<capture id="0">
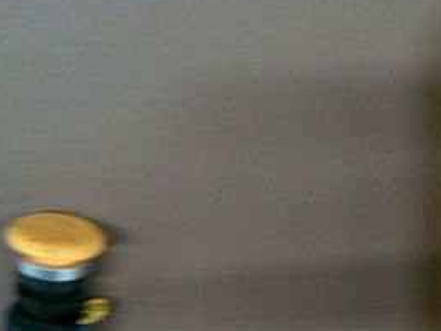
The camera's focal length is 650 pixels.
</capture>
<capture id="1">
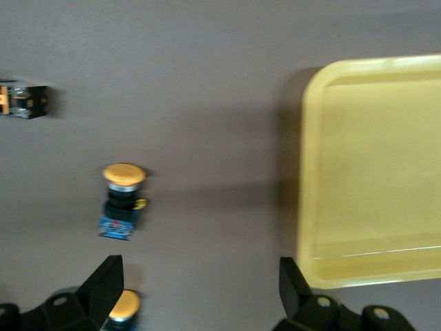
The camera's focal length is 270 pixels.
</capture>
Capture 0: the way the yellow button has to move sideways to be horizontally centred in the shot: right.
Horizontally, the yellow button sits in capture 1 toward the left.
